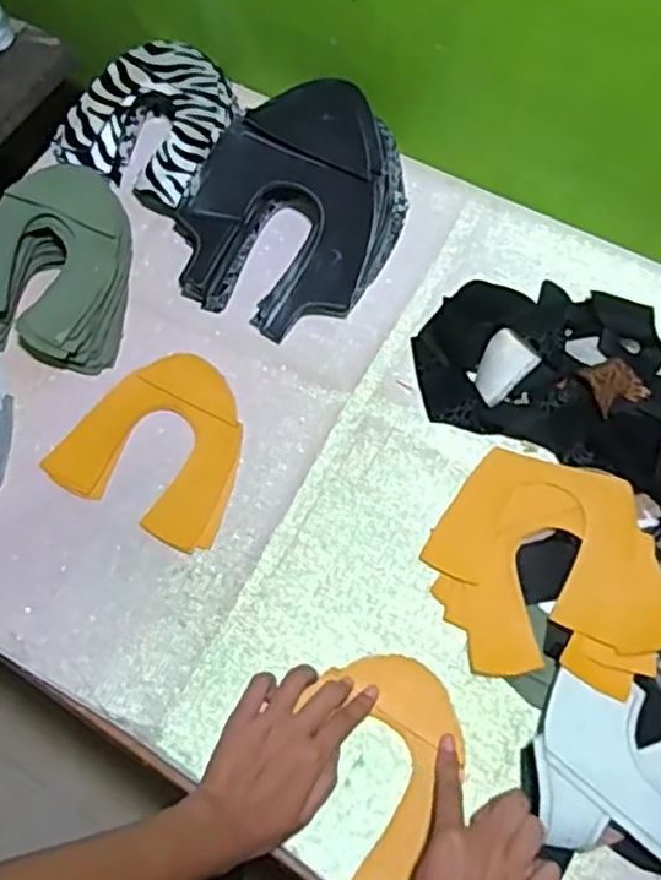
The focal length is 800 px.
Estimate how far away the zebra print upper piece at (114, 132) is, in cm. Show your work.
Opposite edges: (194, 47), (109, 181)
True span ≈ 16.5 cm
Span in the image = √((194 - 109)² + (181 - 47)²) = 159 px
Depth = focal length × true span / span in the image = 800 × 16.5 / 159 = 83.0 cm
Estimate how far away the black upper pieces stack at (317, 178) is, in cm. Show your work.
Opposite edges: (281, 93), (279, 343)
True span ≈ 23.8 cm
Span in the image = √((281 - 279)² + (343 - 93)²) = 250 px
Depth = focal length × true span / span in the image = 800 × 23.8 / 250 = 76.2 cm
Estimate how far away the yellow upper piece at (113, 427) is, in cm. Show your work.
Opposite edges: (48, 453), (213, 542)
True span ≈ 16.6 cm
Span in the image = √((213 - 48)² + (542 - 453)²) = 187 px
Depth = focal length × true span / span in the image = 800 × 16.6 / 187 = 71.0 cm
